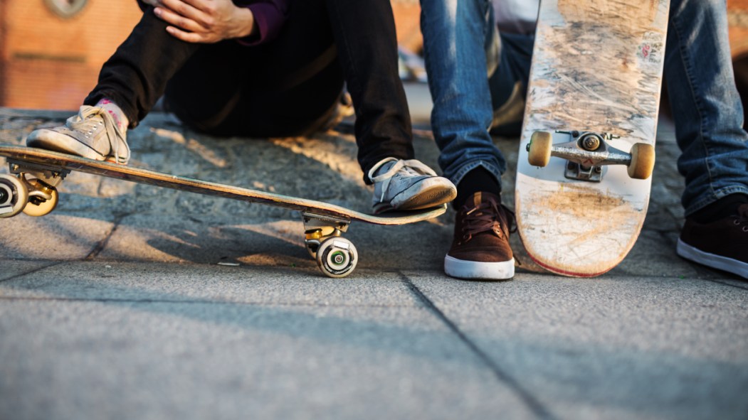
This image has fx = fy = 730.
[INFO] the brown suede sneaker seen at [481, 241] range from camera (metres): 1.2
[INFO] grip width for the brown suede sneaker seen at [481, 241] (metres): 0.1
[INFO] the skateboard truck seen at [589, 154] length estimate (metres): 0.2
